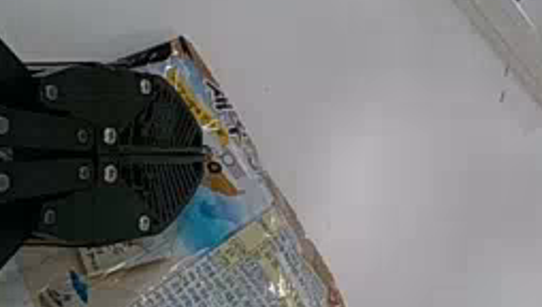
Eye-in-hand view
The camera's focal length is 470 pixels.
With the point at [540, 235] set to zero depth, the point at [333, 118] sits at -12.2 cm.
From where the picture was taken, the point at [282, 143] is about 27.9 cm away.
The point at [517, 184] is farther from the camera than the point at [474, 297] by 7.7 cm.
